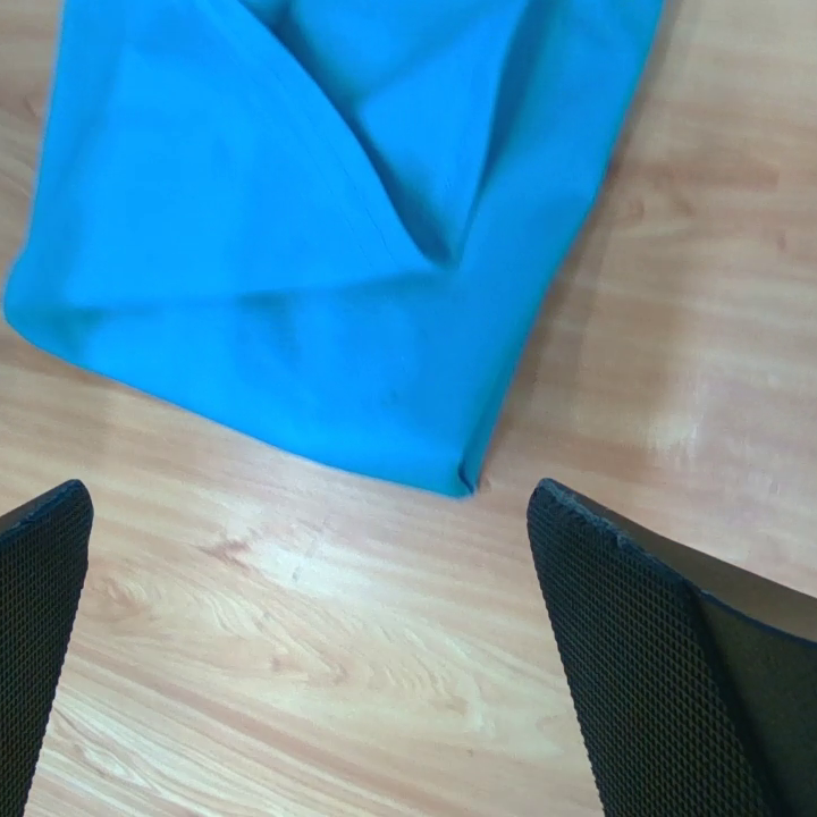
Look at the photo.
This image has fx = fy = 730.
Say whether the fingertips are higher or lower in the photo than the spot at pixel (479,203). lower
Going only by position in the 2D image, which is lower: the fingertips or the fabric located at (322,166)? the fingertips
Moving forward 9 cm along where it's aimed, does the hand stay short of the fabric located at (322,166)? yes
